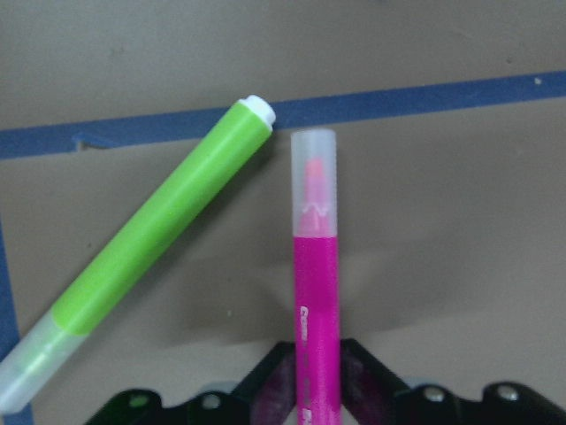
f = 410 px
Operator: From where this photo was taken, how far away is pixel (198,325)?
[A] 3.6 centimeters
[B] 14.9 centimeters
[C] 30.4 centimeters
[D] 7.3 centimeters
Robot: B
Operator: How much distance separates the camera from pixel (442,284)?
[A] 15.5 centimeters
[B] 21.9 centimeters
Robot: A
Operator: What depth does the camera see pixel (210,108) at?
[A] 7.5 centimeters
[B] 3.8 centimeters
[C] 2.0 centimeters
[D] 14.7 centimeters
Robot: D
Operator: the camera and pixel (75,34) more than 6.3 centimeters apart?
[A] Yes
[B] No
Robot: A
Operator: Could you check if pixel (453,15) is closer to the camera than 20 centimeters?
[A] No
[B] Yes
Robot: B
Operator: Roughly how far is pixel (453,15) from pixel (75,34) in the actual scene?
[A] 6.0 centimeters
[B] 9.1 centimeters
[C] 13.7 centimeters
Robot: C
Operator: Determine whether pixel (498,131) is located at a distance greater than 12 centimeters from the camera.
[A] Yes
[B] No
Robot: A
